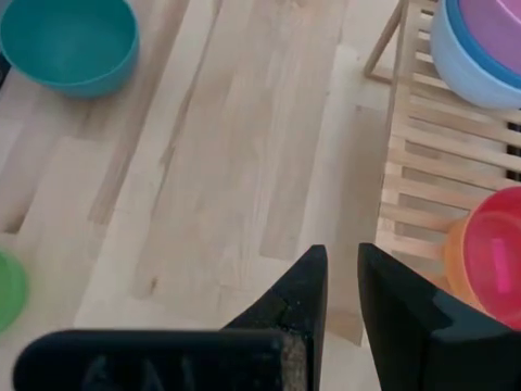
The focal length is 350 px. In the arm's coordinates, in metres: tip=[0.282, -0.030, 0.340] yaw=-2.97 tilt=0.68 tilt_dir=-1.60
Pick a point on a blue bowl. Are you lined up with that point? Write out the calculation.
Blue bowl: pixel (513, 79)
Where the gripper would land, going straight down: (270, 294)
Offset right in the image ≈ 0.171 m
Offset up in the image ≈ 0.156 m
Image right, in the arm's axes = (cos(yaw), sin(yaw)) = (cos(-2.97), sin(-2.97)) = (-0.985, -0.171)
Image up, in the arm's axes = (-sin(yaw), cos(yaw)) = (0.171, -0.985)
Move = offset right * image right + offset up * image up = 0.171 * (-0.985, -0.171) + 0.156 * (0.171, -0.985) = (-0.142, -0.183) m
New position = tip + move = (0.282, -0.030) + (-0.142, -0.183) = (0.140, -0.213) m
Length of the move = sqrt((-0.142)^2 + (-0.183)^2) = 0.232 m
Lined up (within 0.02 m)? 0.232 >= 0.02, so no
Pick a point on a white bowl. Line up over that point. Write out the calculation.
White bowl: pixel (472, 83)
Where the gripper would land, going straight down: (270, 294)
Offset right in the image ≈ 0.153 m
Offset up in the image ≈ 0.168 m
Image right, in the arm's axes = (cos(yaw), sin(yaw)) = (cos(-2.97), sin(-2.97)) = (-0.985, -0.171)
Image up, in the arm's axes = (-sin(yaw), cos(yaw)) = (0.171, -0.985)
Move = offset right * image right + offset up * image up = 0.153 * (-0.985, -0.171) + 0.168 * (0.171, -0.985) = (-0.122, -0.192) m
New position = tip + move = (0.282, -0.030) + (-0.122, -0.192) = (0.160, -0.222) m
Length of the move = sqrt((-0.122)^2 + (-0.192)^2) = 0.227 m
Lined up already (within 0.02 m)? 0.227 >= 0.02, so no
